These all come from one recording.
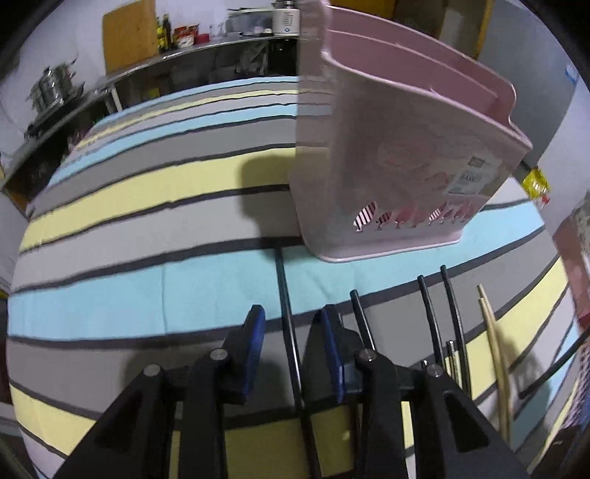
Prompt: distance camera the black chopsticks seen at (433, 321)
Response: 11.7 cm.

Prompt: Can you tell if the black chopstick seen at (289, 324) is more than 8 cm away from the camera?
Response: Yes.

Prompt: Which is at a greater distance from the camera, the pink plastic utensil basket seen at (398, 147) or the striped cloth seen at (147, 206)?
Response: The striped cloth.

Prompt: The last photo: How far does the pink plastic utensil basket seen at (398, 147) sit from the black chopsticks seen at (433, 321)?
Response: 10.6 cm.

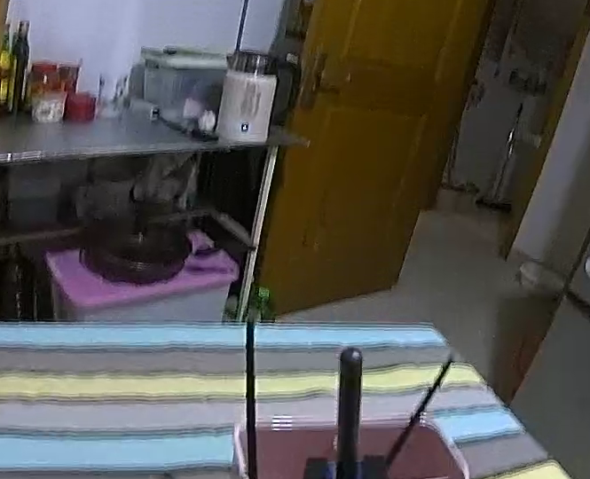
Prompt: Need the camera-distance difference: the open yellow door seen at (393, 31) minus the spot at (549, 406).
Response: 45.6 cm.

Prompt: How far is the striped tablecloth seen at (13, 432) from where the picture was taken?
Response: 42.6 cm.

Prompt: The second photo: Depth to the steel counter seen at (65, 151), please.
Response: 114.6 cm.

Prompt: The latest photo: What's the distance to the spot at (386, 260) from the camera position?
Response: 233.7 cm.

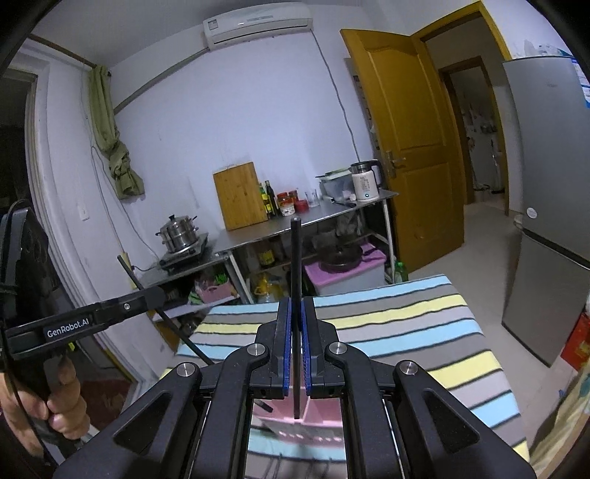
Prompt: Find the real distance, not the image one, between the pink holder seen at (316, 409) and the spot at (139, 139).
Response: 192.1 cm.

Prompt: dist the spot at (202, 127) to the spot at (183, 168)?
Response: 33.8 cm.

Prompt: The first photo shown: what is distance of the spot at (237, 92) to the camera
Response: 27.7 cm.

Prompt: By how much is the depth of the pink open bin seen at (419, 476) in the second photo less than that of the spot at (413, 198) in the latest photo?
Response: 110.5 cm.

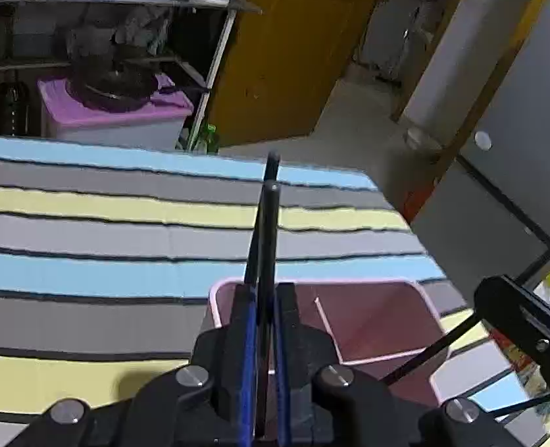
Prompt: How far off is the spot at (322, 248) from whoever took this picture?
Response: 47.3 cm.

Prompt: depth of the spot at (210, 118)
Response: 165.6 cm.

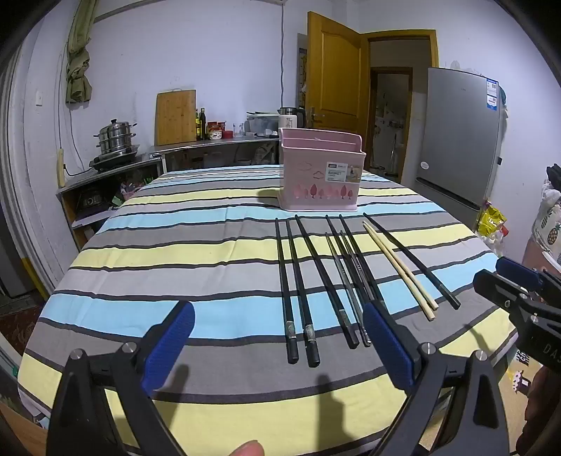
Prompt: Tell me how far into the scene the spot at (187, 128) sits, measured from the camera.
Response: 135.8 cm.

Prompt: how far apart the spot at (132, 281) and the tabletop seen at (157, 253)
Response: 5.8 cm.

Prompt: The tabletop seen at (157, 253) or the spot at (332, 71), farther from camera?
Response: The spot at (332, 71).

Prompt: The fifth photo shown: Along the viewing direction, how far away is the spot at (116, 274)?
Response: 21.2 cm.

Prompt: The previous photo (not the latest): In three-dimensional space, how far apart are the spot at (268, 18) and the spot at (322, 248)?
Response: 130.0 cm.

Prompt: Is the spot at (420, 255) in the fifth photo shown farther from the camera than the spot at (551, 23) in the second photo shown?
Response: No.

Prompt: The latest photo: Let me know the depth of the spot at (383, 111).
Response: 308.2 cm.

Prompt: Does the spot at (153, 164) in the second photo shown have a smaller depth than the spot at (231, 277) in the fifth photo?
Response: No.

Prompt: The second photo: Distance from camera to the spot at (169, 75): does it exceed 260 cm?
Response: No.

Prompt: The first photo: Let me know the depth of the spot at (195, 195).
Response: 15.5 cm.

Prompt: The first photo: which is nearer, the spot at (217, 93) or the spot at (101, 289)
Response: The spot at (101, 289).

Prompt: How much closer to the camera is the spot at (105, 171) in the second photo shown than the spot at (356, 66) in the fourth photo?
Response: 178.5 cm.

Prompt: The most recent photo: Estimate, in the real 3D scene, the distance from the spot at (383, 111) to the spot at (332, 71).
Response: 239.0 cm.

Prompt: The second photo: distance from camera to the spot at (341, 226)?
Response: 202.7 cm.

